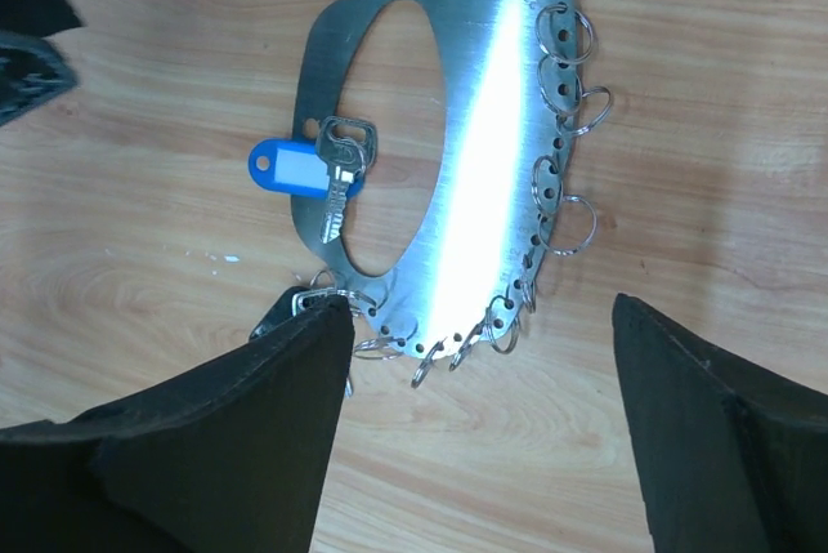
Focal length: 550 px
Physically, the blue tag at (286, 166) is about 0.034 metres in length.
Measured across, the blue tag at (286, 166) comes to 0.021 metres.
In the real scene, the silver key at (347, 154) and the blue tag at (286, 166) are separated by 0.026 metres, point to point.
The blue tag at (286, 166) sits 0.233 metres from the camera.
